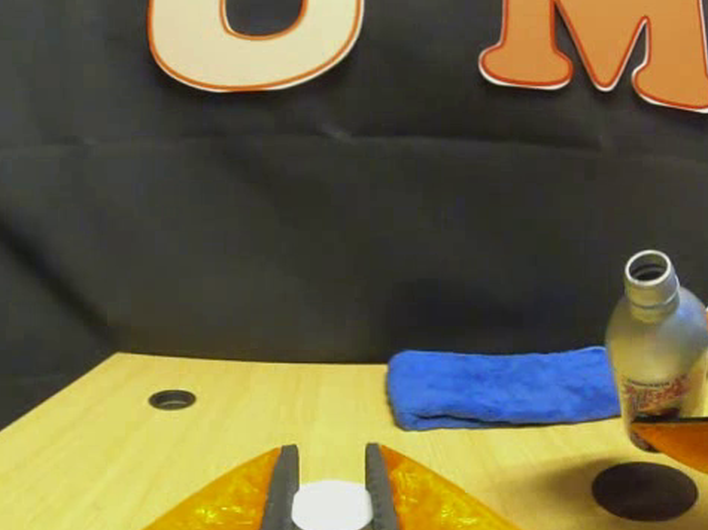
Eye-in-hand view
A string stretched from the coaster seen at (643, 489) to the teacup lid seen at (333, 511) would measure 34.6 cm.
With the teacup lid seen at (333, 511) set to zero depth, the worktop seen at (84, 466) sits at 22.6 cm.
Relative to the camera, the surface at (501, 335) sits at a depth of 59.8 cm.
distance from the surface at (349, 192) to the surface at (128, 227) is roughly 28.6 cm
